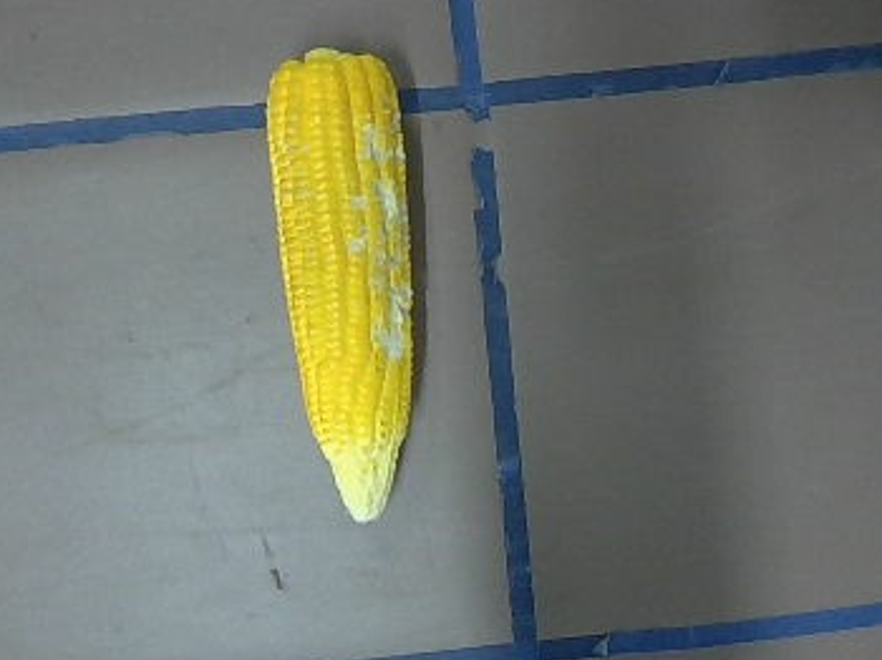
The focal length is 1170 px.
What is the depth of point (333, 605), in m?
0.503
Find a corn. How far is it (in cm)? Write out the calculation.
Location: (333, 102)
Edges: (327, 50), (371, 519)
Span in pixels = √((371 − 327)² + (519 − 50)²) = 471 px
True span ≈ 18.7 cm
Distance = focal length × true span ÷ span in pixels = 1170 × 18.7 ÷ 471 = 46.5 cm
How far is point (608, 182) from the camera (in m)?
0.491
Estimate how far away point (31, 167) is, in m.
0.480
